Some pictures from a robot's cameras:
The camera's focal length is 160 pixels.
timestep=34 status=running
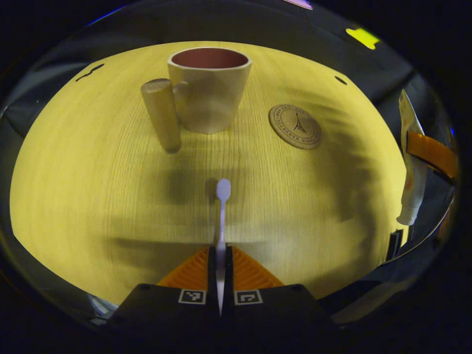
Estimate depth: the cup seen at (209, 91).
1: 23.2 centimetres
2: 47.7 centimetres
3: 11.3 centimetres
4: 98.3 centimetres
3: 11.3 centimetres
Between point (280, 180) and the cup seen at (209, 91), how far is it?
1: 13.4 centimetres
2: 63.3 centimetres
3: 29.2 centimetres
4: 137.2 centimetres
1: 13.4 centimetres
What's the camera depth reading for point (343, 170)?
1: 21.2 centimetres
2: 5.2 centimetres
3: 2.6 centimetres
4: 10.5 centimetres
1: 21.2 centimetres
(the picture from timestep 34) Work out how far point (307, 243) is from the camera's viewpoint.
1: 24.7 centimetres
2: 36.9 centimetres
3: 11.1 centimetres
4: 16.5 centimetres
4: 16.5 centimetres
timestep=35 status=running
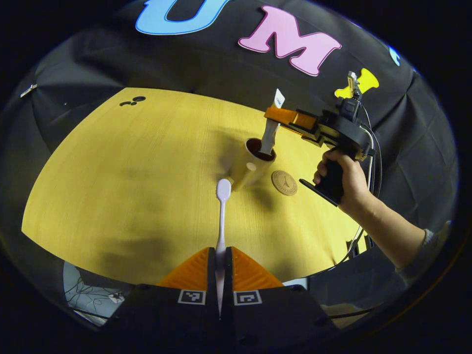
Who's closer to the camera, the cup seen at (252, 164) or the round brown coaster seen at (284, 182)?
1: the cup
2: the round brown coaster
1: the cup
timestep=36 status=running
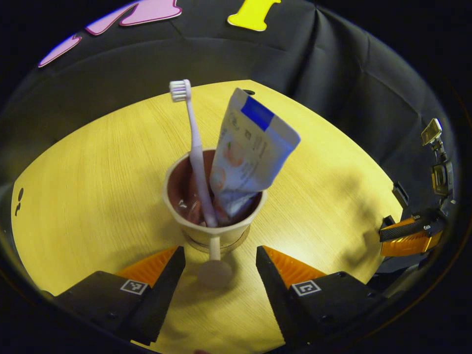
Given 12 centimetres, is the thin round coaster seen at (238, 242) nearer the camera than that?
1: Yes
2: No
2: No
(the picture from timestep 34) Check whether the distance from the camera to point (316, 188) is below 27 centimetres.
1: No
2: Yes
2: Yes
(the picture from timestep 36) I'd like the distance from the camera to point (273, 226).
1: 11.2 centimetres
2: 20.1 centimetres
2: 20.1 centimetres
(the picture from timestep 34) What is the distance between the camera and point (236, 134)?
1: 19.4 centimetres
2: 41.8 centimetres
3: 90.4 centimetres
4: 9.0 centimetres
1: 19.4 centimetres
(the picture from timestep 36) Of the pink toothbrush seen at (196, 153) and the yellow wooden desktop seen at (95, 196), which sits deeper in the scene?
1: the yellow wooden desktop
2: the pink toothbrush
1: the yellow wooden desktop
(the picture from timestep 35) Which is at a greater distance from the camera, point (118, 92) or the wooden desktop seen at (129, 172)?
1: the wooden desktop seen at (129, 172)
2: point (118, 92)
2: point (118, 92)
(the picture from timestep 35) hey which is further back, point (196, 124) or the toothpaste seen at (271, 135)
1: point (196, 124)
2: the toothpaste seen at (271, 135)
1: point (196, 124)
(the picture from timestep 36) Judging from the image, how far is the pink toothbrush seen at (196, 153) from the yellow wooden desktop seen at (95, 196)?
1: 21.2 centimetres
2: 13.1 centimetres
1: 21.2 centimetres
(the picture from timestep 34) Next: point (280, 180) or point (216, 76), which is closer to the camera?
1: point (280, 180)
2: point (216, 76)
2: point (216, 76)
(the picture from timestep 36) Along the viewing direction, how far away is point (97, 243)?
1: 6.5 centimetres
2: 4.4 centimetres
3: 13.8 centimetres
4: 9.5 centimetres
3: 13.8 centimetres
